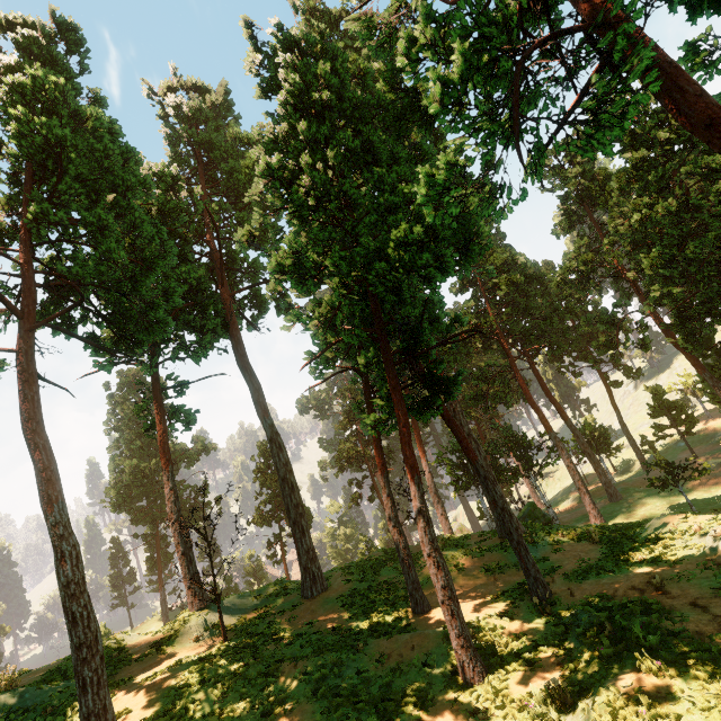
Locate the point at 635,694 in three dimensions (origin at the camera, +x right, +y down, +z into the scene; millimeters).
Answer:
(5957, 7224, 7797)

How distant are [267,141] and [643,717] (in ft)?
58.3

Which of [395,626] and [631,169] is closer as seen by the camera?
[395,626]

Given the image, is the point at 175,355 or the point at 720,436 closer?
the point at 175,355

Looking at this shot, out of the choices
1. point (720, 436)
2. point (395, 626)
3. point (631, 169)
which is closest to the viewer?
point (395, 626)

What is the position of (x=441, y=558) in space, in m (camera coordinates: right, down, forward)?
(2.66, 6.52, 11.89)

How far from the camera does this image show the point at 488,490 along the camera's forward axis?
15719 mm

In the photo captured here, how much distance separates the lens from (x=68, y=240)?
14961 mm

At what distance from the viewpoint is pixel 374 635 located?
14.4 m

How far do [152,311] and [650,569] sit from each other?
22.8 metres

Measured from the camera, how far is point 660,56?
289 inches

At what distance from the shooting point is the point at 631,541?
1720 centimetres

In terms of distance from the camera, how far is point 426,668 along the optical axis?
38.6ft

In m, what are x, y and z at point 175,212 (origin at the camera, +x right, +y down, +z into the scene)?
(-12.15, -9.71, 23.64)

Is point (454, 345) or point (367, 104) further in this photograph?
point (454, 345)

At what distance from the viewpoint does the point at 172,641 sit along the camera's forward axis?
679 inches

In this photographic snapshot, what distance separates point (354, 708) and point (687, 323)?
32210 millimetres

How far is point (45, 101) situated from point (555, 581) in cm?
2913

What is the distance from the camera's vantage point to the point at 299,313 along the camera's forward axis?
33.7ft

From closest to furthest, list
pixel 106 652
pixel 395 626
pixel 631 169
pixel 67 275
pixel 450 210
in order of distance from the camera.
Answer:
1. pixel 450 210
2. pixel 67 275
3. pixel 395 626
4. pixel 106 652
5. pixel 631 169

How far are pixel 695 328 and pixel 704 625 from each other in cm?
2671

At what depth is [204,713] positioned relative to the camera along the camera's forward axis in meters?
11.7

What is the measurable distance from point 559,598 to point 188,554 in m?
18.3
